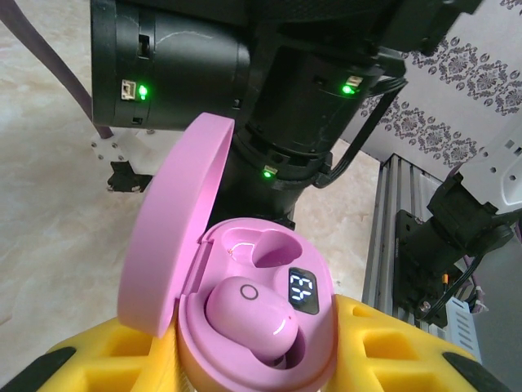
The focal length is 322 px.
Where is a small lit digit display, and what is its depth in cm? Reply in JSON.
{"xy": [302, 290], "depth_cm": 8.8}
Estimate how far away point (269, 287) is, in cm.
8.7
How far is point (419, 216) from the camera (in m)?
0.557
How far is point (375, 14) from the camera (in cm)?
10.7
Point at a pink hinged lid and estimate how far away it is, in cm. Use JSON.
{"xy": [175, 236], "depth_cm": 6.1}
